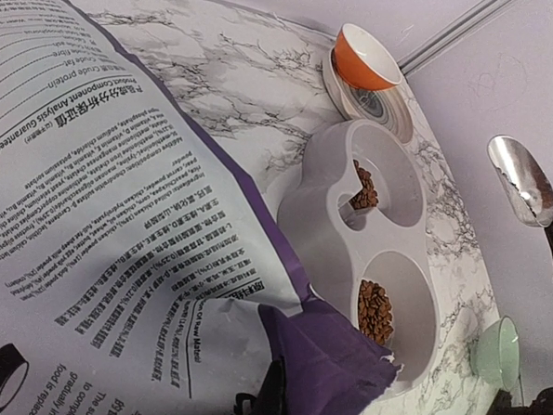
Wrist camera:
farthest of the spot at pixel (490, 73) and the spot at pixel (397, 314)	the spot at pixel (490, 73)
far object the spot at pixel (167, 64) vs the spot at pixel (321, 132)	the spot at pixel (321, 132)
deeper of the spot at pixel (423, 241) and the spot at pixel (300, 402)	the spot at pixel (423, 241)
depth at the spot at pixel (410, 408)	28cm
